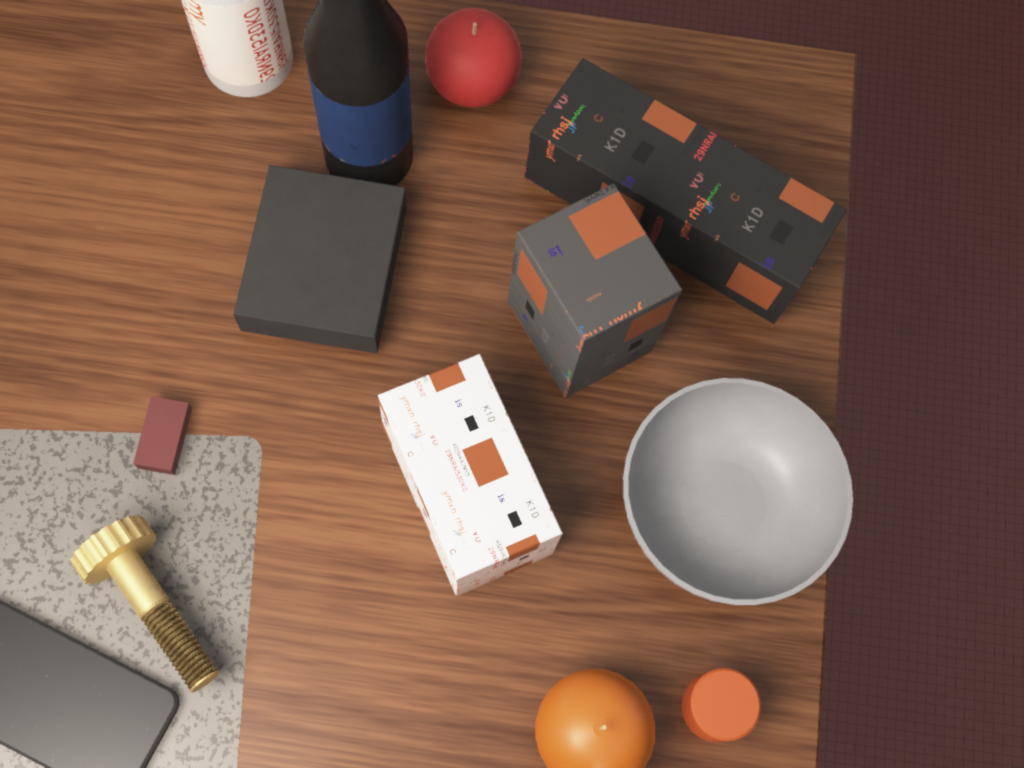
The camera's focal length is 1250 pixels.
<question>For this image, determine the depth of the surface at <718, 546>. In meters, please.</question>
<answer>approx. 0.779 meters</answer>
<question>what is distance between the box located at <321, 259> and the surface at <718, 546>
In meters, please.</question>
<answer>approx. 0.307 meters</answer>
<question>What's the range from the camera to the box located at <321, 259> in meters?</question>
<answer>approx. 0.791 meters</answer>
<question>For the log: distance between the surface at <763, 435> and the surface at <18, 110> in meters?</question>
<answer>approx. 0.541 meters</answer>
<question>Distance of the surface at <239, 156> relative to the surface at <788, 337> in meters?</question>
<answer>approx. 0.387 meters</answer>
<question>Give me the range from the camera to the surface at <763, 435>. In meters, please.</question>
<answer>approx. 0.792 meters</answer>
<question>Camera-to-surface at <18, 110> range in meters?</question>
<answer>approx. 0.847 meters</answer>
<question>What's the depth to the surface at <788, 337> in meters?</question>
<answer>approx. 0.827 meters</answer>
